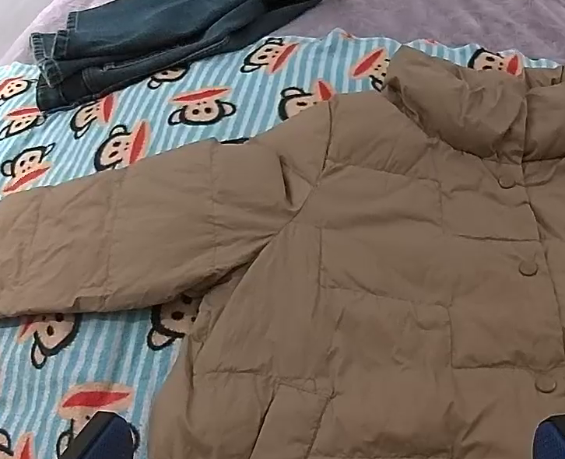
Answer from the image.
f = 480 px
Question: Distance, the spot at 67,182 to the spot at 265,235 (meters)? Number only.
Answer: 0.241

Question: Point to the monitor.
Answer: monitor not found

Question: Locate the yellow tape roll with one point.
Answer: no yellow tape roll in view

